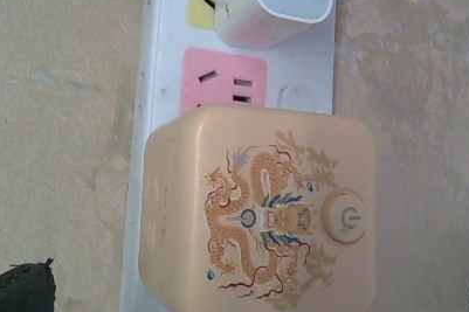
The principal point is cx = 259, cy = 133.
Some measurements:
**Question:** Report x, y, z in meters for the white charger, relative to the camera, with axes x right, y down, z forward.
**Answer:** (0.004, -0.042, 0.144)

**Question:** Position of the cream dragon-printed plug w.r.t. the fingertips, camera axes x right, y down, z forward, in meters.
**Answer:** (-0.001, -0.010, 0.019)

